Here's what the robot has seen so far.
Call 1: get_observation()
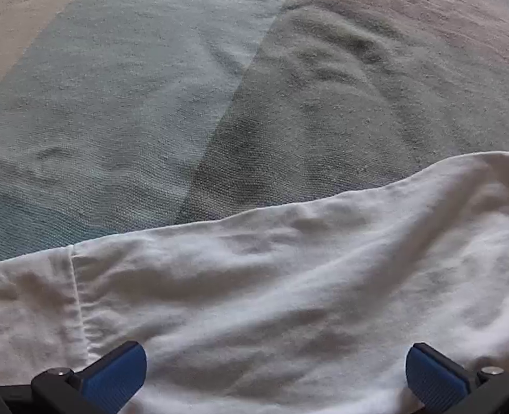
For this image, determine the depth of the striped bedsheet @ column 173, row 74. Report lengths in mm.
238 mm
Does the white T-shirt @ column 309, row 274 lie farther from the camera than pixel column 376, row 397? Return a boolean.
true
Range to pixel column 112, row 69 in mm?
241 mm
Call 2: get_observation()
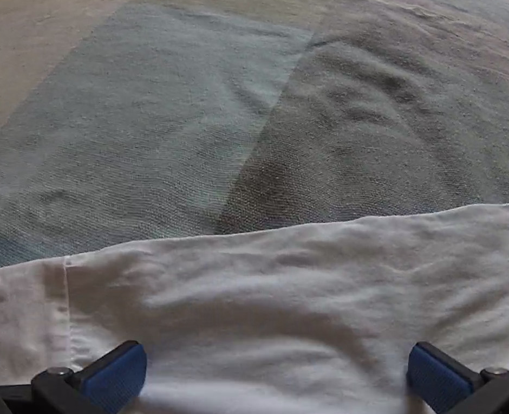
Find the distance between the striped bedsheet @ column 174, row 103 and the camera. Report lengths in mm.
232 mm
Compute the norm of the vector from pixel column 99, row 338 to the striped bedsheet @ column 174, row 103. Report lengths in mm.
143 mm
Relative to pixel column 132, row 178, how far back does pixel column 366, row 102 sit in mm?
37 mm
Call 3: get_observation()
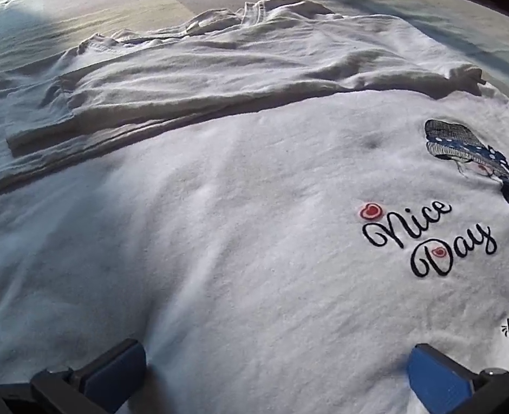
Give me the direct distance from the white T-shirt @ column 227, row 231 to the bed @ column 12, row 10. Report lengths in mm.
627 mm
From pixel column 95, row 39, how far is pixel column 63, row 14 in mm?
167 mm
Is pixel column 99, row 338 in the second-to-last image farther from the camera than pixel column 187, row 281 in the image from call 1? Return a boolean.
false
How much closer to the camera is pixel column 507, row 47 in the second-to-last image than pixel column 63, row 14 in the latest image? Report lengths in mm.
175 mm
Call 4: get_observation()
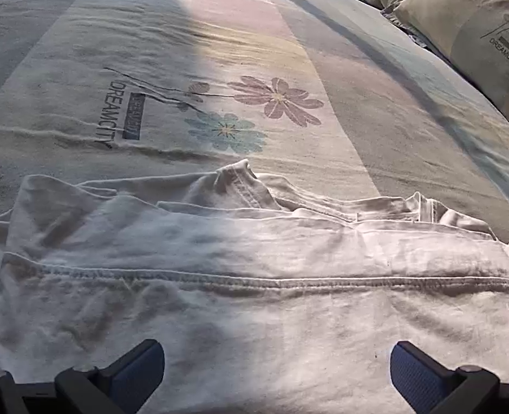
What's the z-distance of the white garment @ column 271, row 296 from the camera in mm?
221 mm
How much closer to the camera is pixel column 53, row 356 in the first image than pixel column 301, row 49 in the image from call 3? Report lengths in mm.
198 mm
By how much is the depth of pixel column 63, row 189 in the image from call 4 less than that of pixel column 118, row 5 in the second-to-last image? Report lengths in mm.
257 mm
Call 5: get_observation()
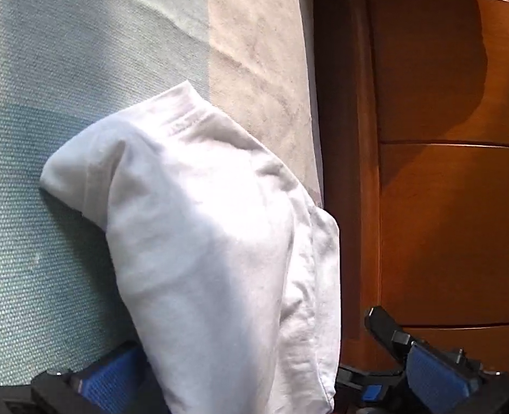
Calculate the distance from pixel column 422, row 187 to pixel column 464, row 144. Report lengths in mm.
92 mm
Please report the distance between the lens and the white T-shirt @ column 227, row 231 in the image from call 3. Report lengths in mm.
191 mm
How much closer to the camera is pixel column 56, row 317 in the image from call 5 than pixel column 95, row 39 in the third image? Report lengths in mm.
238 mm
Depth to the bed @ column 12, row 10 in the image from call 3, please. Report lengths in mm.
530 mm
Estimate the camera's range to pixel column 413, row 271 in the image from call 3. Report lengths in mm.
175 mm
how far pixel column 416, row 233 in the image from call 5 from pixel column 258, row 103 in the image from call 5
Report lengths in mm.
327 mm
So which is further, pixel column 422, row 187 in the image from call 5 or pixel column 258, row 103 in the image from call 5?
pixel column 422, row 187 in the image from call 5
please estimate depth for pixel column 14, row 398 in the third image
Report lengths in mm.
77 mm
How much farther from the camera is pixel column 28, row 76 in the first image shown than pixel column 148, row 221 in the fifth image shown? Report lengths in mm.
109 mm
